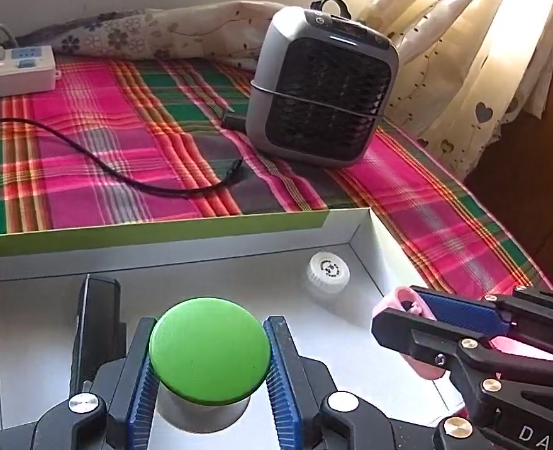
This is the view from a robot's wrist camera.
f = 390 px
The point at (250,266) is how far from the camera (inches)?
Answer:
9.4
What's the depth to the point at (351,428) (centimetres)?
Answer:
7.2
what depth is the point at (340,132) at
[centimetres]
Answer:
32.6
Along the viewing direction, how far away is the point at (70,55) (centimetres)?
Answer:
39.1
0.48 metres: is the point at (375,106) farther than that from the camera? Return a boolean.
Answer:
false
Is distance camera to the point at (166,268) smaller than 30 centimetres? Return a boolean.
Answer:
true
